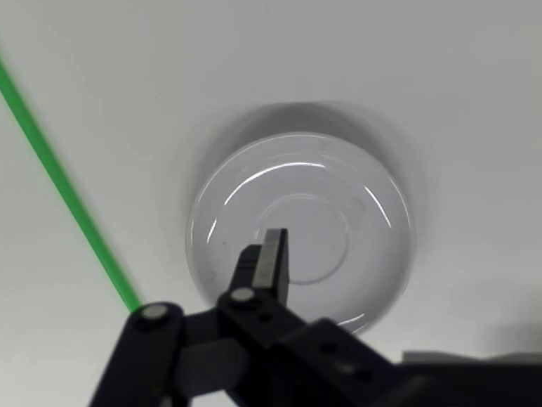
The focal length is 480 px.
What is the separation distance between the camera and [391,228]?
1.025ft

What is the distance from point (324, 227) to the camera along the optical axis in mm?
316

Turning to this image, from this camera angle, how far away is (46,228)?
334 millimetres

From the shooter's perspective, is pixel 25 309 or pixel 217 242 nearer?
pixel 217 242

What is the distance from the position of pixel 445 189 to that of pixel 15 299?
29.8 cm

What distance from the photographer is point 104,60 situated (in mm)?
304

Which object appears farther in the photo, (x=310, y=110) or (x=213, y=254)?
(x=213, y=254)

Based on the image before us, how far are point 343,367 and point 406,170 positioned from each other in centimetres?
23.6

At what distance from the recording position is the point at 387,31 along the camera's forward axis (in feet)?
0.927

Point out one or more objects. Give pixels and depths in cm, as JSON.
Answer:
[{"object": "saucer", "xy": [319, 234], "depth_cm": 31.8}]

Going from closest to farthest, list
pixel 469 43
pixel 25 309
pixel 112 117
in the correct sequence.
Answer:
1. pixel 469 43
2. pixel 112 117
3. pixel 25 309

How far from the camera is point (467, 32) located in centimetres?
27.9

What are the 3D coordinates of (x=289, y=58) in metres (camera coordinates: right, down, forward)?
(0.012, -0.089, 0.292)

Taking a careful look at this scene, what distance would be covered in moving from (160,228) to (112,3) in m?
0.141

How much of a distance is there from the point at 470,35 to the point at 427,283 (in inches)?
6.42

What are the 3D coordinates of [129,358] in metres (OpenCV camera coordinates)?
(-0.027, 0.030, 0.097)

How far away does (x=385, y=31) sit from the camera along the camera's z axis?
0.927 feet

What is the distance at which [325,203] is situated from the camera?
312 millimetres
